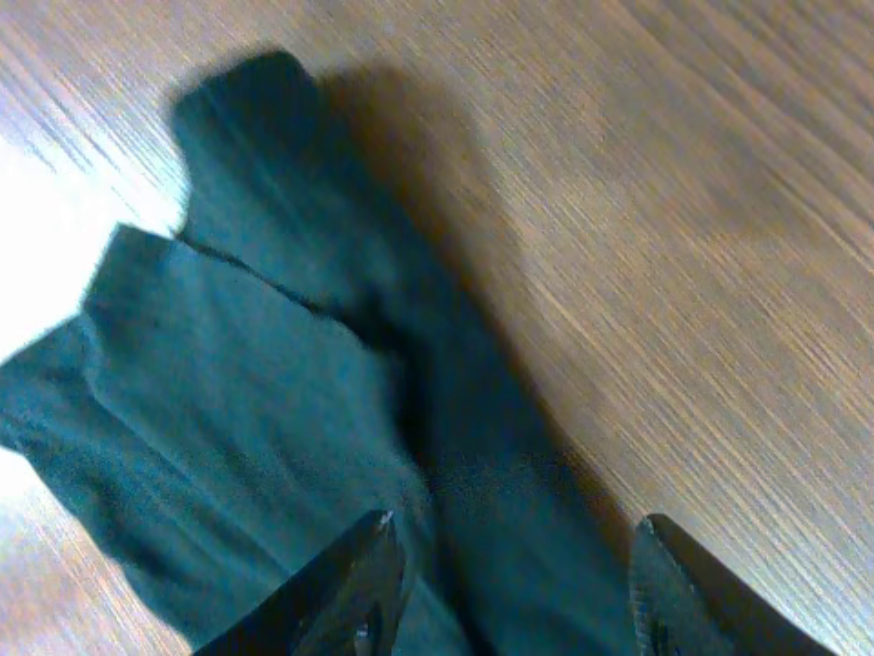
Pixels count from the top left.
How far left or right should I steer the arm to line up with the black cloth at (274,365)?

It's 7.1 centimeters left.

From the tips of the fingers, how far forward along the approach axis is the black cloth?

Estimated 8.1 centimeters.

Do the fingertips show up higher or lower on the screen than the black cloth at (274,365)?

In the camera image, the fingertips appear lower than the black cloth at (274,365).

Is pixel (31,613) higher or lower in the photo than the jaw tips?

Pixel (31,613) is lower in the photo.

